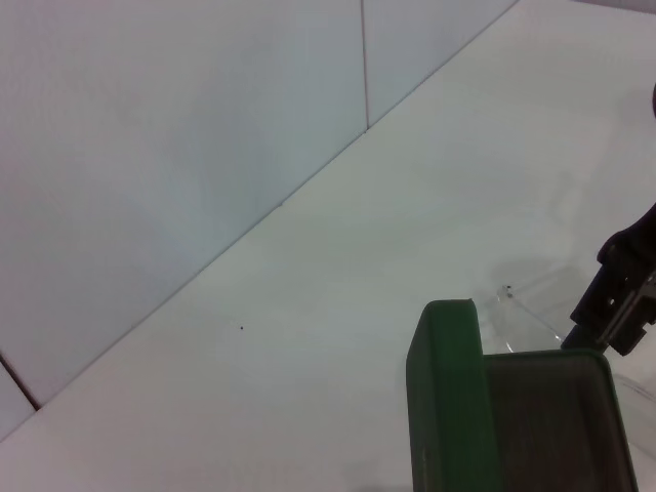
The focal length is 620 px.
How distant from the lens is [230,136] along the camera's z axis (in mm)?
479

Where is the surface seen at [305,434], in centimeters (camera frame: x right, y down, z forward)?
(-0.9, 11.7, 39.7)

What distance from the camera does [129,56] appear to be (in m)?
0.38

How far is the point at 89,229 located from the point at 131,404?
122 mm

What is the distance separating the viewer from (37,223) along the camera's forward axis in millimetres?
374

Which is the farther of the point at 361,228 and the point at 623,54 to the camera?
the point at 623,54

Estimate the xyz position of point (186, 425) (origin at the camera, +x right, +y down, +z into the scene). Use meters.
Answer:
(-0.088, 0.116, 0.410)

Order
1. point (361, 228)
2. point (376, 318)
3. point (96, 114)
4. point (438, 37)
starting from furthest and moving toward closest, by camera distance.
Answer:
1. point (438, 37)
2. point (361, 228)
3. point (376, 318)
4. point (96, 114)

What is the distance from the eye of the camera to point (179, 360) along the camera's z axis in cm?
45.0

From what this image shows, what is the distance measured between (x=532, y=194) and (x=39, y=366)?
0.41m

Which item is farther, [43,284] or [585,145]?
[585,145]

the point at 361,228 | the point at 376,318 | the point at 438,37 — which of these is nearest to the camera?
the point at 376,318

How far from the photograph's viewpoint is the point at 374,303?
471 mm

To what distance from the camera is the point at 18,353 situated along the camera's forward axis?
1.318 feet

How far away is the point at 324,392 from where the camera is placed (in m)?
0.42

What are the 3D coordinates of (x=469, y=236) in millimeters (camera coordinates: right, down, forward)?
(122, -11, 514)

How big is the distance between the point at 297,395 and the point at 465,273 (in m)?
0.16

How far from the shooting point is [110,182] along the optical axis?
0.40m

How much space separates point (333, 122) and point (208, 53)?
181 mm

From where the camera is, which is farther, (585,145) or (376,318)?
(585,145)

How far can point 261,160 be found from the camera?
1.714 feet

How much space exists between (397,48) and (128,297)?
0.36 meters

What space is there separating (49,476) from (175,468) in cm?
8.0
